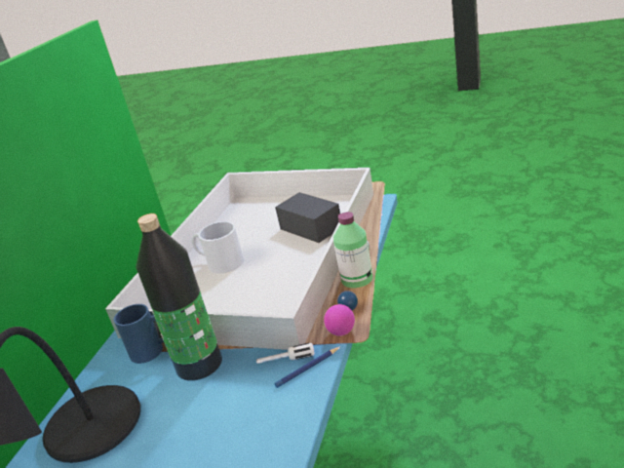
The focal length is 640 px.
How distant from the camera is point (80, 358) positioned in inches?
59.52

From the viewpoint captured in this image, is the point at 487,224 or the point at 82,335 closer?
the point at 82,335

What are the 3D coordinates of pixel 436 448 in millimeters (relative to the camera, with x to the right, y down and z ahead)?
(346, 599, 1779)

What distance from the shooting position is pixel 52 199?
4.696ft

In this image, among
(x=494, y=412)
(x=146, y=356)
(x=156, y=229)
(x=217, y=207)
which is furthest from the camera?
(x=494, y=412)

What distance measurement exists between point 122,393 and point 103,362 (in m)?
0.14

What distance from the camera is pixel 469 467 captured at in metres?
1.71

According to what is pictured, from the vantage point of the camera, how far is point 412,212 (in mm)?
2951

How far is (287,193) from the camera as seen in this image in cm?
171.1

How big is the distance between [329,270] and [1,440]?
2.248 ft

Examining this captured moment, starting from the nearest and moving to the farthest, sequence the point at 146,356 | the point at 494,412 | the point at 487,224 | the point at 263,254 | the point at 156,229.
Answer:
the point at 156,229
the point at 146,356
the point at 263,254
the point at 494,412
the point at 487,224

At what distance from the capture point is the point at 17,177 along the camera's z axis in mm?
1334

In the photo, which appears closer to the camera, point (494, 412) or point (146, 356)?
point (146, 356)

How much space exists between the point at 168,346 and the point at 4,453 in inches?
18.68

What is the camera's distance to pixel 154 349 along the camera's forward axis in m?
1.21

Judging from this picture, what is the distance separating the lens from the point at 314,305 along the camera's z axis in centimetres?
122.4

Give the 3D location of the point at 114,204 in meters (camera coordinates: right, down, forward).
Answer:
(-0.510, -0.077, 1.648)

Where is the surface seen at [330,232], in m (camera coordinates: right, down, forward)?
(0.042, -0.003, 1.488)

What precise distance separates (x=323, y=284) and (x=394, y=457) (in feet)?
2.49

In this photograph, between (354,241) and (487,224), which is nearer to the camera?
(354,241)

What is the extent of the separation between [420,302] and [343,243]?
3.884 feet

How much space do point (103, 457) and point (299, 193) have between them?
77.3cm

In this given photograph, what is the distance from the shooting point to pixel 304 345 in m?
1.14
